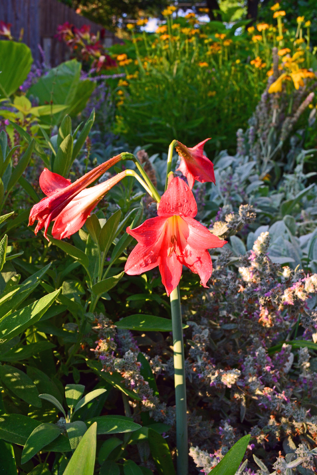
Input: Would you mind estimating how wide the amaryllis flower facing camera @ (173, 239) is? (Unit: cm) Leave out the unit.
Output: 12.3
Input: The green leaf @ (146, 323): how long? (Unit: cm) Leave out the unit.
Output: 9.1
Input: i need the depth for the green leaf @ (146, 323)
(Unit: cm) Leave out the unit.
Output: 69.3
